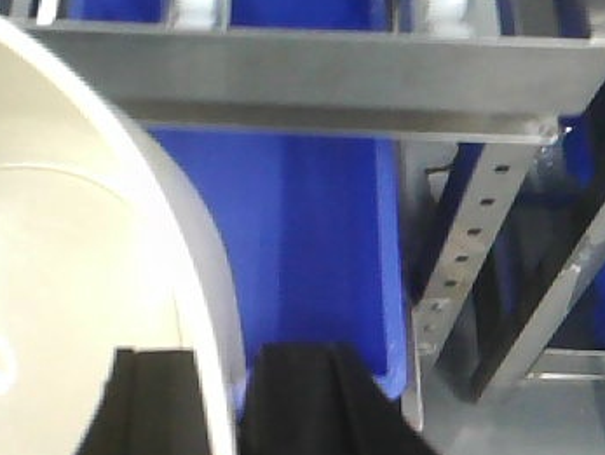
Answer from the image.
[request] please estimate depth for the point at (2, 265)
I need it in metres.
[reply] Looks like 0.170 metres.
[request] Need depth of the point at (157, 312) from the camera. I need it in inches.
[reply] 6.6 inches.
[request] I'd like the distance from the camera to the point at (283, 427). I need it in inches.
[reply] It's about 3.7 inches away.
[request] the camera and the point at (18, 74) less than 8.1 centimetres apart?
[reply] no
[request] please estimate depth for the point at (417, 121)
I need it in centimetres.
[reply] I'd estimate 48.1 centimetres.
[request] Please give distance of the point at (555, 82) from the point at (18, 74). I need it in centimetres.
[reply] The distance is about 39.7 centimetres.
